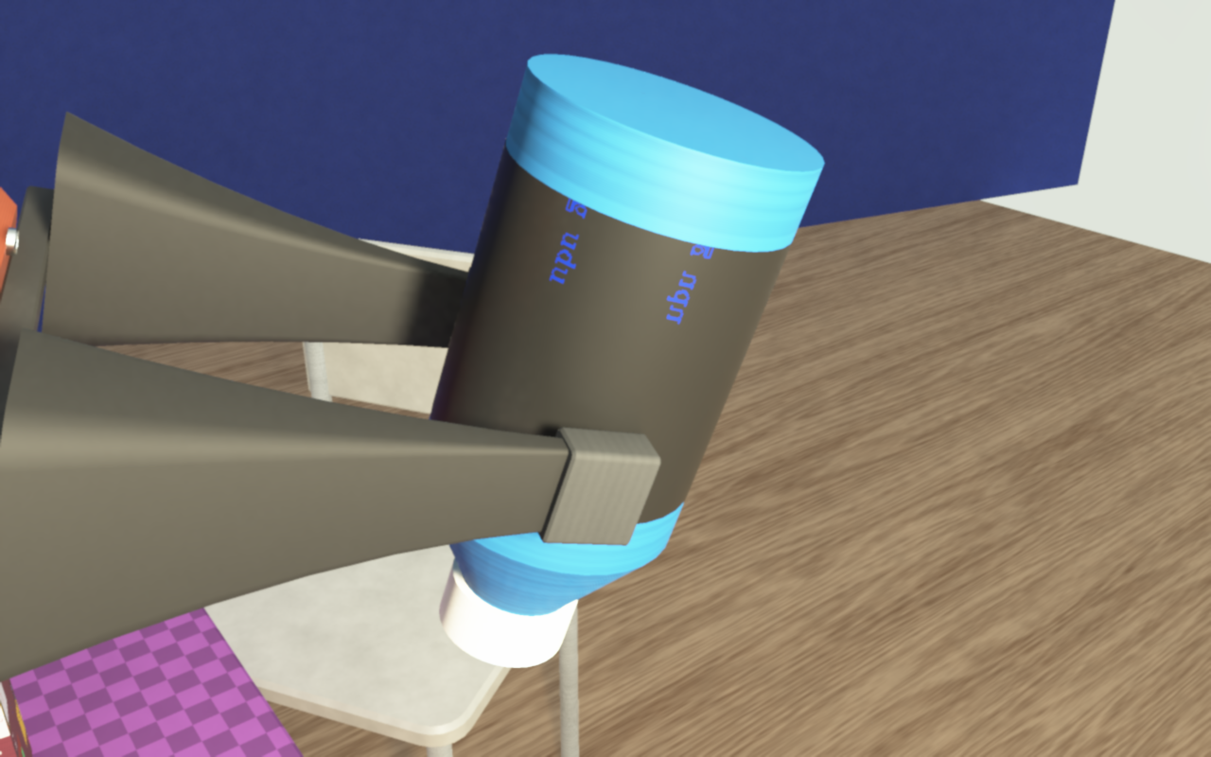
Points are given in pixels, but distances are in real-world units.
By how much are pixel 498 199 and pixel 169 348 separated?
126.18 inches

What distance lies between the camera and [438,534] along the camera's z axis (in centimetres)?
17.9

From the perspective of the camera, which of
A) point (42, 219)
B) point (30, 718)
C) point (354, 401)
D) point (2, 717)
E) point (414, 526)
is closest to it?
point (414, 526)

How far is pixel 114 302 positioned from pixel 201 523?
0.276 ft

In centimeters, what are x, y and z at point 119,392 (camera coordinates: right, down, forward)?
(-6.4, 0.2, 14.1)

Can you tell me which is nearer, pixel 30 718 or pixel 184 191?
pixel 184 191

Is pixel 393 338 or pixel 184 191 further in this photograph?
pixel 393 338

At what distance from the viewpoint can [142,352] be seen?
311.6 cm

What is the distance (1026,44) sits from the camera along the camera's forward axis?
4282mm

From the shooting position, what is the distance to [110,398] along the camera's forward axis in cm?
13.9

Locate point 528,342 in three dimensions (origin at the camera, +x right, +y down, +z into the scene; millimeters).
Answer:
(-14, -7, 192)

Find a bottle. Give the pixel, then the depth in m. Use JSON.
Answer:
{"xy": [609, 310], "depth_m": 0.185}

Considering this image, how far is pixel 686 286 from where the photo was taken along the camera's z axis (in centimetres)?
18.4

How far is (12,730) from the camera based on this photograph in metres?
0.476

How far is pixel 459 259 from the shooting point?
1364mm

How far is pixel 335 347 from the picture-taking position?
149.5 centimetres

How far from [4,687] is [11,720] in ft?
0.050

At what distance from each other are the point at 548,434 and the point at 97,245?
95 millimetres
